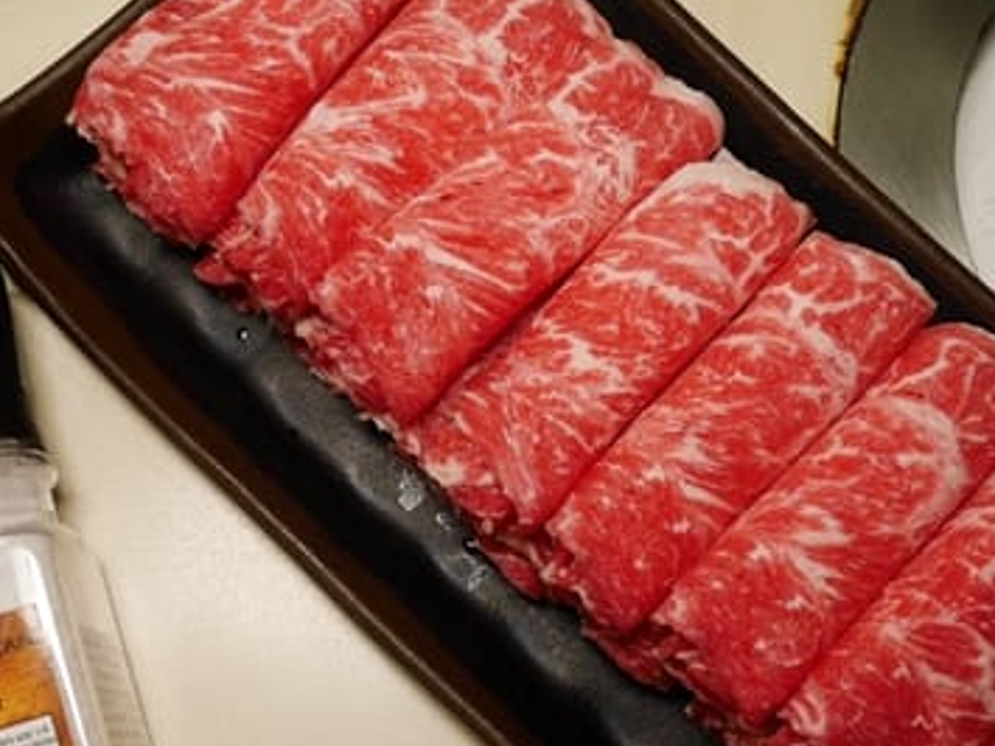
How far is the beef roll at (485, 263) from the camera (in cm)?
31.6
